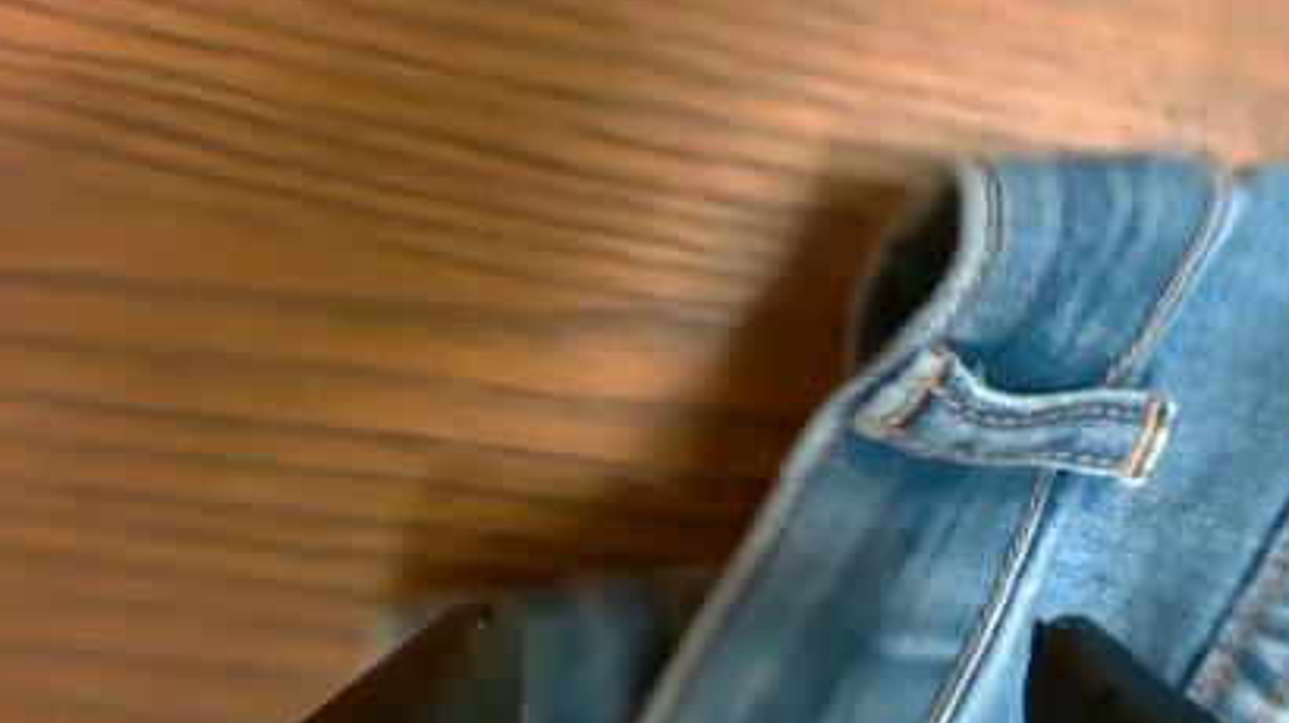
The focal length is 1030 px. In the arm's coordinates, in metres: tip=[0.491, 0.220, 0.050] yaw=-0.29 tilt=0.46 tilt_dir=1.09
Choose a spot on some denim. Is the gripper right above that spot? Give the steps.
Denim: pixel (1252, 416)
Going straight down, the gripper lands at: (750, 559)
Error right in the picture ≈ 0.069 m
Error up in the picture ≈ 0.016 m
Picture right, in the arm's axes = (cos(yaw), sin(yaw)) = (cos(-0.29), sin(-0.29)) = (0.958, -0.286)
Picture up, in the arm's axes = (-sin(yaw), cos(yaw)) = (0.286, 0.958)
Move = error right * picture right + error up * picture up = 0.069 * (0.958, -0.286) + 0.016 * (0.286, 0.958) = (0.071, -0.004) m
Target = tip + move = (0.491, 0.220) + (0.071, -0.004) = (0.562, 0.216) m
Distance to move = sqrt(0.071^2 + (-0.004)^2) = 0.071 m
Lined up (within 0.02 m)? 0.071 >= 0.02, so no
